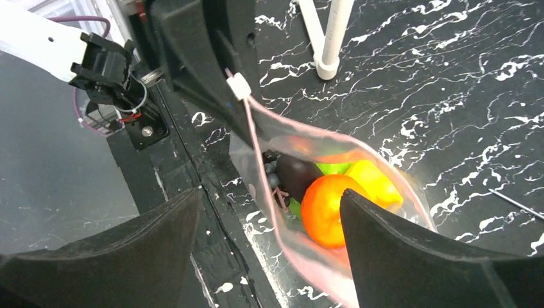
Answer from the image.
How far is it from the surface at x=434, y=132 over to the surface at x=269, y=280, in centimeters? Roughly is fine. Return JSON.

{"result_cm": 36}

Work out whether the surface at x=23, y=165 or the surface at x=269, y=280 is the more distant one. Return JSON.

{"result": "surface at x=23, y=165"}

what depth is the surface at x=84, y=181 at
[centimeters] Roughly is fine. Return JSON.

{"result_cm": 50}

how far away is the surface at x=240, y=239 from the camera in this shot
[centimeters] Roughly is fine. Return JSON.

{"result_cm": 46}

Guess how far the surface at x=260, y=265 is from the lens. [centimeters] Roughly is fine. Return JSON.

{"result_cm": 44}

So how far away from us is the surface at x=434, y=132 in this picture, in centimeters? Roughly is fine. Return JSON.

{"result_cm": 46}

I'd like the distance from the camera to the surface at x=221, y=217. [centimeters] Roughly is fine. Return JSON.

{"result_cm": 47}

